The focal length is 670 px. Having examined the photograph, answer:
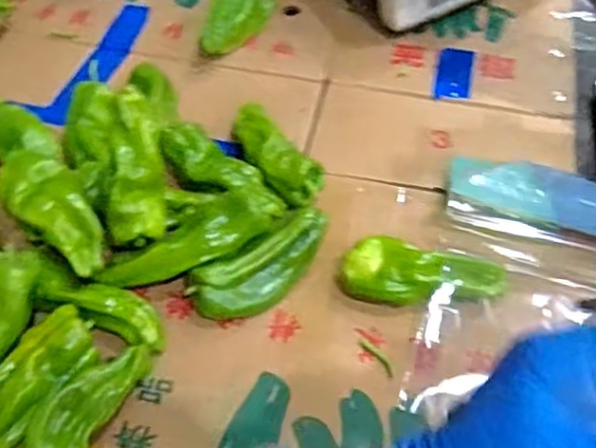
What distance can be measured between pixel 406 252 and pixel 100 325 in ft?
0.93

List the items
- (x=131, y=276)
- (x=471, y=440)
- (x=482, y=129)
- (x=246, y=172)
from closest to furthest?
(x=471, y=440) → (x=131, y=276) → (x=246, y=172) → (x=482, y=129)

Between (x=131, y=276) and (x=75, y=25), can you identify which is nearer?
(x=131, y=276)

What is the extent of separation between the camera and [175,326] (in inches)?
24.07

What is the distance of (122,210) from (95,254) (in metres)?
0.05

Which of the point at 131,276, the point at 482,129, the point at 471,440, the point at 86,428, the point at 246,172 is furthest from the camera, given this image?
the point at 482,129

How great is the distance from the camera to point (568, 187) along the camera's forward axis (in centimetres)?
70.3

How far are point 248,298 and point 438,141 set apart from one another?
0.29 m

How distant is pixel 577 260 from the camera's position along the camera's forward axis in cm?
65.0

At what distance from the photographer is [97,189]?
0.66m

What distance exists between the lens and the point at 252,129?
2.307 ft

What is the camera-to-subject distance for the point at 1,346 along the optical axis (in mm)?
548

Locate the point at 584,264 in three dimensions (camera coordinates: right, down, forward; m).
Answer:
(0.277, 0.039, 0.644)

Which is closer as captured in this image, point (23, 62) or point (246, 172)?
point (246, 172)

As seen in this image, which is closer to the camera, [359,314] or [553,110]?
[359,314]

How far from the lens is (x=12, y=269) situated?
0.56 metres

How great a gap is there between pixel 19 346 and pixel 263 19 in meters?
0.51

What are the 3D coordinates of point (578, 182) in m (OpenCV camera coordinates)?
(0.299, -0.044, 0.709)

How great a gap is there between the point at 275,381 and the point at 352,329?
3.44 inches

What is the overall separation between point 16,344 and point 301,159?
1.009 feet

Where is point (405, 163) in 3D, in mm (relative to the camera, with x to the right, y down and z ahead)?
(117, -66, 728)

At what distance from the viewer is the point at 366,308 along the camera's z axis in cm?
62.9

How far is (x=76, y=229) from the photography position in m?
0.61
